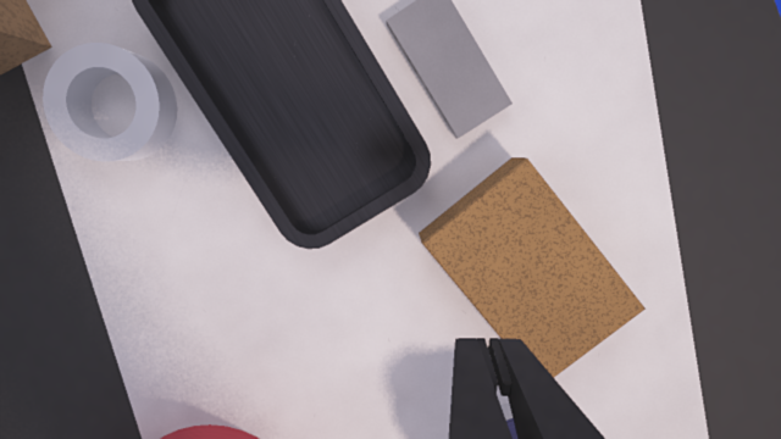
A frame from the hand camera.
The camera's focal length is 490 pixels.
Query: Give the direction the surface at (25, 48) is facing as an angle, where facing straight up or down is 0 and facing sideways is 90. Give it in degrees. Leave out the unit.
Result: 90
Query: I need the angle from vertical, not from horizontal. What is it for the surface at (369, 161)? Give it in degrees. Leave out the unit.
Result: 90
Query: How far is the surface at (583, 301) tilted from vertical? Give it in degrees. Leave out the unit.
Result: 90
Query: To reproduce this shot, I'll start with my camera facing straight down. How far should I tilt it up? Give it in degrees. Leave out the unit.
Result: 8
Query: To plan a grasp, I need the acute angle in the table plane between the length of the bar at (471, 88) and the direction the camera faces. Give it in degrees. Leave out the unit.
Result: 35
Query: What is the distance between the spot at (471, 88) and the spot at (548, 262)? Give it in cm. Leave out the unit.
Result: 8.8
